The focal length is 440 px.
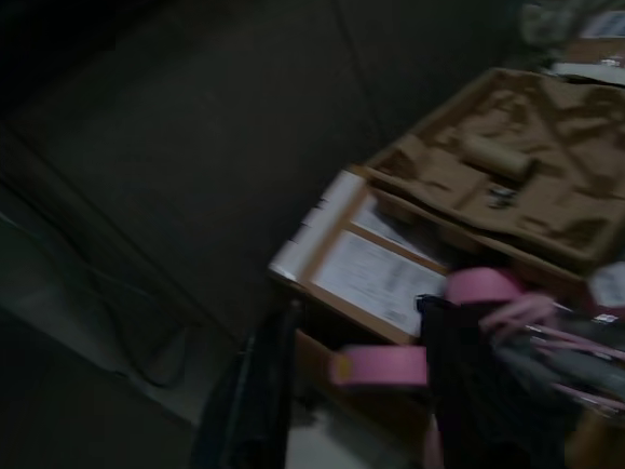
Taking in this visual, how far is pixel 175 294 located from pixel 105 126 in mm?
195

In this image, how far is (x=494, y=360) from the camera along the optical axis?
0.261ft

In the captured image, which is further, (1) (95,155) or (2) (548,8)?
(2) (548,8)

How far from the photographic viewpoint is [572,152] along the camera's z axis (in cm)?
40.3

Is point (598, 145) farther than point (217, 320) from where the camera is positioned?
No

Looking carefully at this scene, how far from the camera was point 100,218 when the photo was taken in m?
0.43

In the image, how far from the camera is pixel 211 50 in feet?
1.42

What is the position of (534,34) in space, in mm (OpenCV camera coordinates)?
(318, -286, 616)

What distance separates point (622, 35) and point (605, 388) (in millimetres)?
403

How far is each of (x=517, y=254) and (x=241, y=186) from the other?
29.6 centimetres

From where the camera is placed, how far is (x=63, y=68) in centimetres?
36.3

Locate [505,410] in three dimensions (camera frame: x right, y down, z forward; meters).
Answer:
(0.032, 0.029, 0.071)

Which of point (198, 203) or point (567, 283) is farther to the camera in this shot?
point (198, 203)

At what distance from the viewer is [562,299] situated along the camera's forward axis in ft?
1.20

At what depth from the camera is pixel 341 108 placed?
0.55 m

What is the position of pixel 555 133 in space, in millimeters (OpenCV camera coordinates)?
(241, -100, 427)

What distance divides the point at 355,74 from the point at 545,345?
0.37 metres

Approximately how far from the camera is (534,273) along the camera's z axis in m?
0.37

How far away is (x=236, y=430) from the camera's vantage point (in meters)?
0.07

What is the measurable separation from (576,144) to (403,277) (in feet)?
0.69

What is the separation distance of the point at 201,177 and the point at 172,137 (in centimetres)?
5.2
